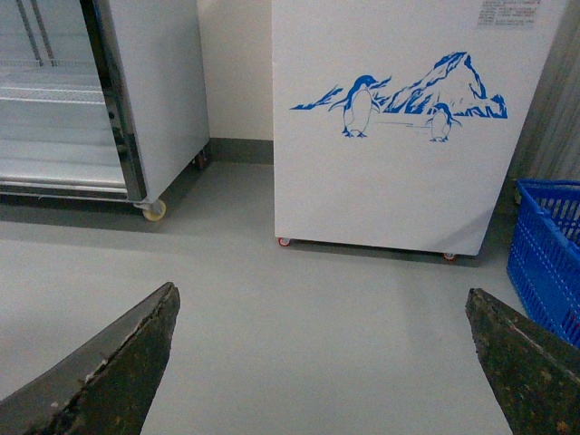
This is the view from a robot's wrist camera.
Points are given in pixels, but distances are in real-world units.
- Euclidean distance the spot at pixel (345, 360) to the spot at pixel (280, 157): 450 millimeters.
- Euclidean distance the spot at pixel (496, 73) to the spot at pixel (402, 73): 167 millimeters.
- Euclidean distance the spot at pixel (379, 106) to the spot at pixel (498, 180): 305 millimeters.
- deeper object, the spot at pixel (280, 157) vs the spot at pixel (402, 73): The spot at pixel (280, 157).
- the spot at pixel (496, 73) distance from viewpoint: 661 millimeters.
